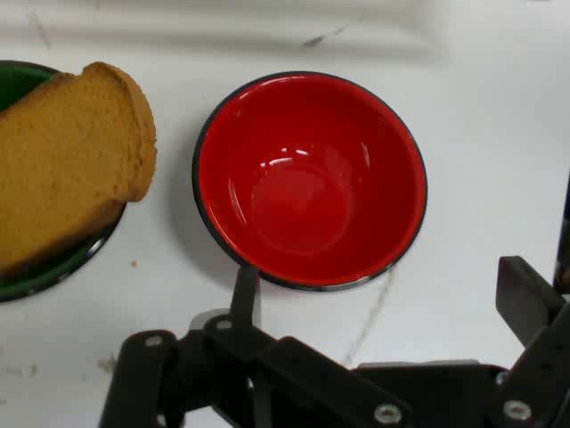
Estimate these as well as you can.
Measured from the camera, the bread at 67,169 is 12.2 inches away.
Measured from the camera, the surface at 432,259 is 15.1 inches away.
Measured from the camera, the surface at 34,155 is 12.3 inches away.
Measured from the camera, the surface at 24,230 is 12.1 inches away.
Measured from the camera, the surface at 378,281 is 14.5 inches away.
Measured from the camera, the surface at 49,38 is 15.6 inches away.
